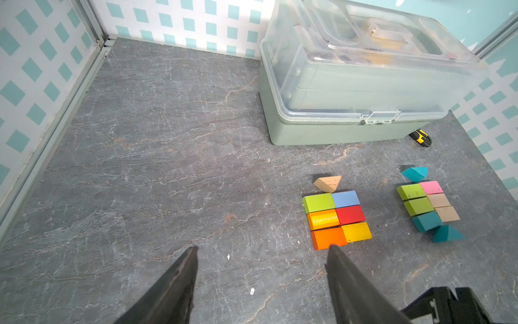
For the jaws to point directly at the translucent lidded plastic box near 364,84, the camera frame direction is up.
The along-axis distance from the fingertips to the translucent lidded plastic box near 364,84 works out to 270 mm.
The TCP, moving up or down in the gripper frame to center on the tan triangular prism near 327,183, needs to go 124 mm down.
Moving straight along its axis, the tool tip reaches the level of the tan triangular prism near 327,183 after 246 mm.
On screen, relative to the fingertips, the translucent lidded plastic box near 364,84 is higher.
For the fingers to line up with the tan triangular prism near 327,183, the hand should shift 137 mm right.
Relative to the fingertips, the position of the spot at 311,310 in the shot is lower.
